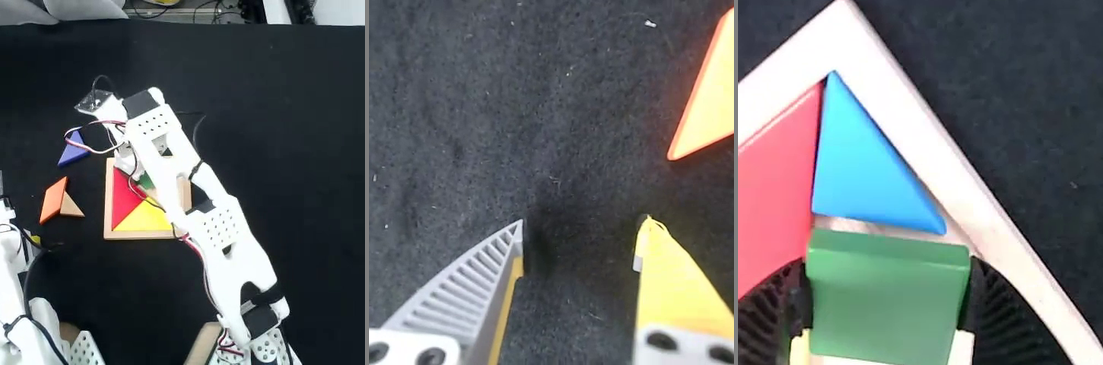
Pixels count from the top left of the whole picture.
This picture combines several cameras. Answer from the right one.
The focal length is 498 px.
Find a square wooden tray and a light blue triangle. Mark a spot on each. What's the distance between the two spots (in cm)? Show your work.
Square wooden tray: at (990, 210), depth ≈ 13.4 cm
Light blue triangle: at (863, 172), depth ≈ 12.8 cm
Difference in the image plane ≈ 3.5 cm
Depth difference = 13.4 - 12.8 = 0.6 cm
Straight-line distance = √(difference in the image plane² + depth difference²) = √(3.5² + 0.6²) = 3.6 cm
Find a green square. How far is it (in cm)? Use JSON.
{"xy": [882, 299], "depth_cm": 12.3}
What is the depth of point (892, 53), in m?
0.118
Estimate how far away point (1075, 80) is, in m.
0.119
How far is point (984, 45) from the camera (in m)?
0.116
